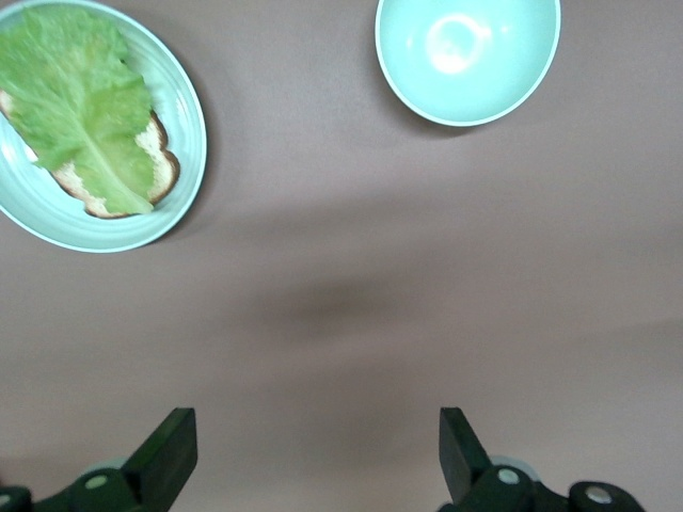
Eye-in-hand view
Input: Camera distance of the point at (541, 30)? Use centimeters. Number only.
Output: 30.7
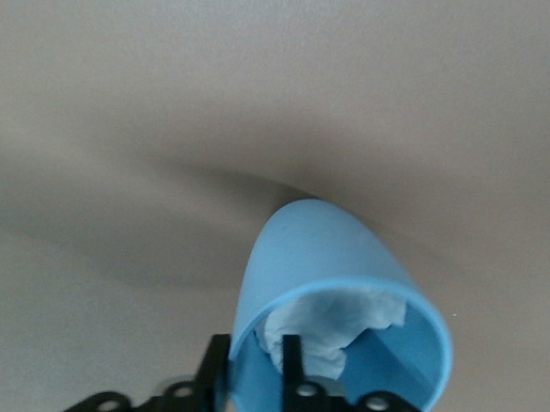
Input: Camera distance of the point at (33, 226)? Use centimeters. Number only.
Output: 22.8
